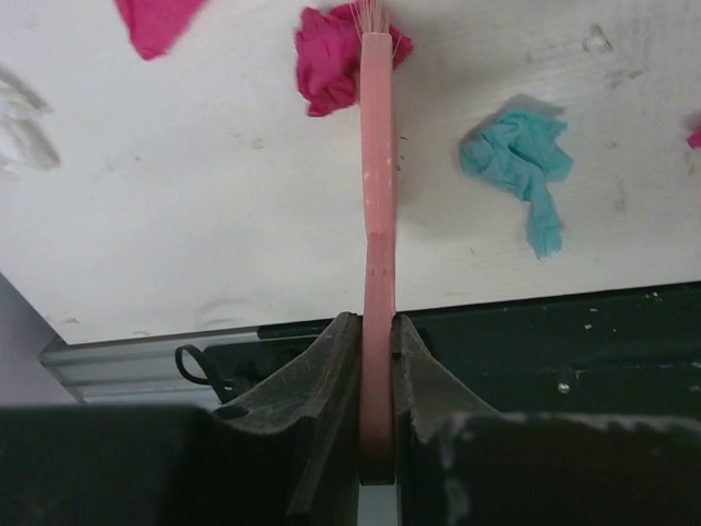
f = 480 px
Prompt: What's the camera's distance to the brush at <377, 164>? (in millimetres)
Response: 146 millimetres

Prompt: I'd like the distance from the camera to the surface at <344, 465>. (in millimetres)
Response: 100 millimetres

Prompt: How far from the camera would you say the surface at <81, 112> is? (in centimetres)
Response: 30.7 centimetres

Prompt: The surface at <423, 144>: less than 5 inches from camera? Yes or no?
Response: No

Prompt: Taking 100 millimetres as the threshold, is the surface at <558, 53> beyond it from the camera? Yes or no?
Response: Yes

